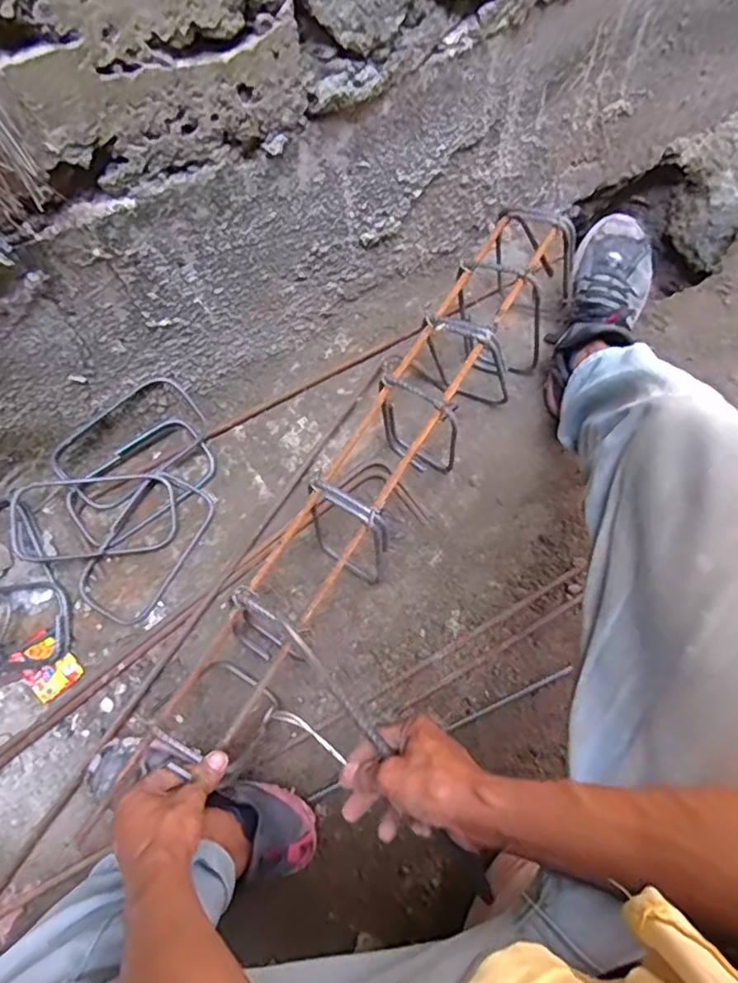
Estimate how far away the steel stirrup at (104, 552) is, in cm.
84.0
